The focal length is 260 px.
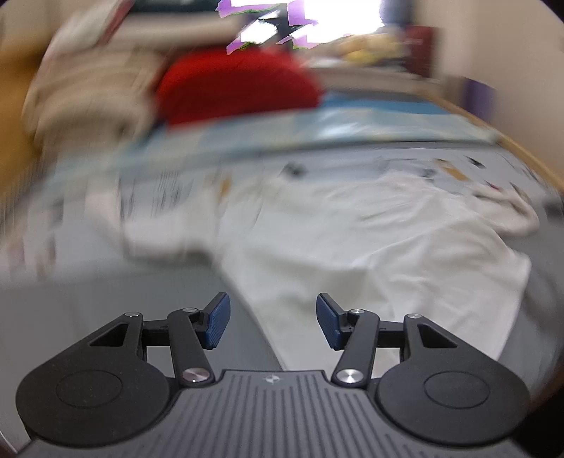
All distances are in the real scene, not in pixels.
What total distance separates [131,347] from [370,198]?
0.427 metres

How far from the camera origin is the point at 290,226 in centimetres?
38.2

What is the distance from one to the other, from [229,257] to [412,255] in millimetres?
249

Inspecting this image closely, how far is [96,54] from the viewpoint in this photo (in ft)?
1.952

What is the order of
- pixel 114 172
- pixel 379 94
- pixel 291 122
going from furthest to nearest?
1. pixel 379 94
2. pixel 291 122
3. pixel 114 172

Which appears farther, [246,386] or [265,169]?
[265,169]

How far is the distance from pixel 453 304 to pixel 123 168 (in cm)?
69.5

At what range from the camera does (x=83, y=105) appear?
657 mm

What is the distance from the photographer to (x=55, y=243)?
0.364m

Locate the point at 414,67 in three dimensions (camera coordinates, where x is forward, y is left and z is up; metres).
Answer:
(1.210, -0.846, 1.043)

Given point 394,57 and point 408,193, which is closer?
point 408,193

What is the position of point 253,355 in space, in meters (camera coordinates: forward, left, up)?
(0.248, 0.024, -0.121)

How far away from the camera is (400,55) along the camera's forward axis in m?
1.205

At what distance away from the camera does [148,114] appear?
763 millimetres

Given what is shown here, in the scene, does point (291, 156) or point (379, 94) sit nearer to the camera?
point (291, 156)

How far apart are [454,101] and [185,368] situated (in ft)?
5.577

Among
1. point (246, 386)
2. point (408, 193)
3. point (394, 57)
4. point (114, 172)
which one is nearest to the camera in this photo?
point (246, 386)

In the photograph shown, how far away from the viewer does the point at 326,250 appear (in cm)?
34.5

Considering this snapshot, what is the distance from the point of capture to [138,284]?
0.311 meters

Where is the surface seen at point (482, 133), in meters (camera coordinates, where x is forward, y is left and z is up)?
(0.761, -0.832, 0.420)

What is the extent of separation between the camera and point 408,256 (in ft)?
1.066

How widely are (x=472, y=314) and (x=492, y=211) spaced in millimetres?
300

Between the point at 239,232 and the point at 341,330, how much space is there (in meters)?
0.297
